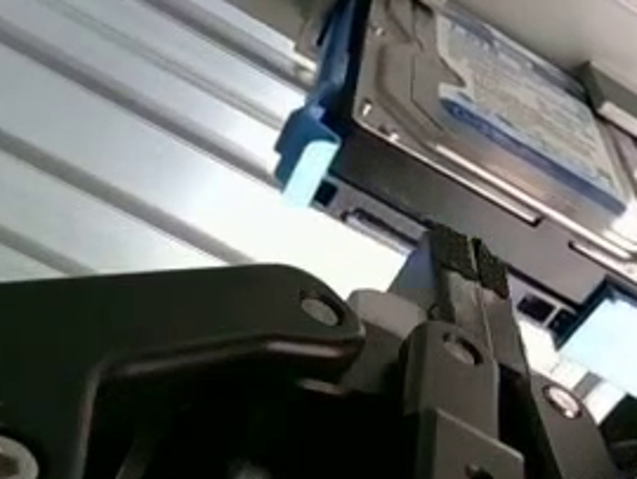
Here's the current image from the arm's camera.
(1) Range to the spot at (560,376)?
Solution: Roughly 40.0 centimeters from the viewpoint.
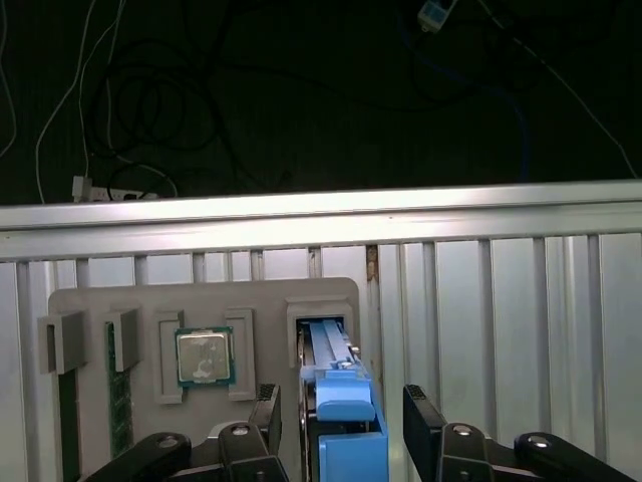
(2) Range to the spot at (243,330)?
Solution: Roughly 25.6 centimeters from the viewpoint.
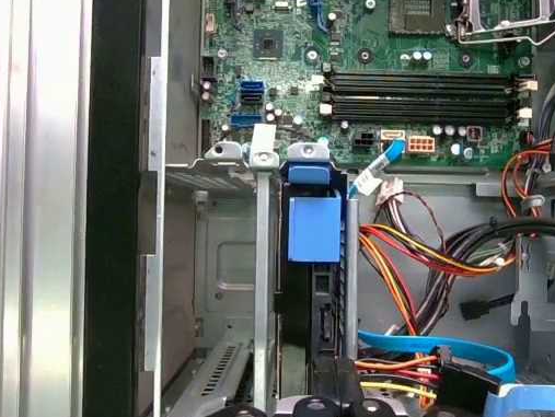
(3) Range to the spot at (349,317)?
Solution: Roughly 18.4 centimeters from the viewpoint.
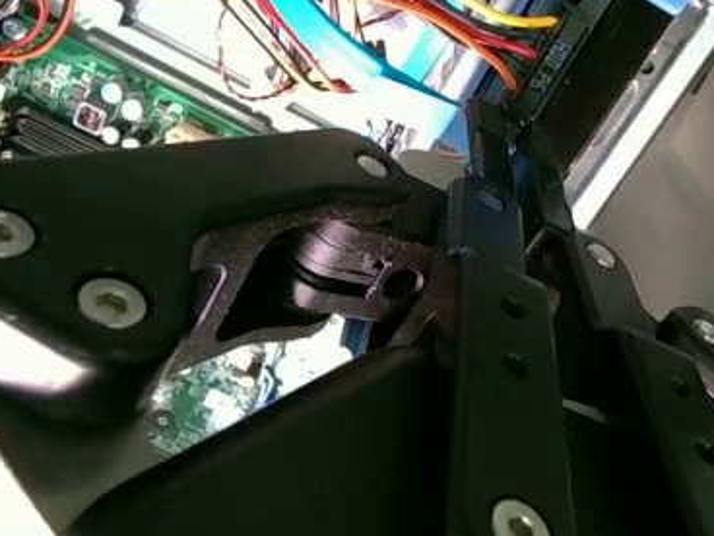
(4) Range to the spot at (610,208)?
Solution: Roughly 31.7 centimeters from the viewpoint.
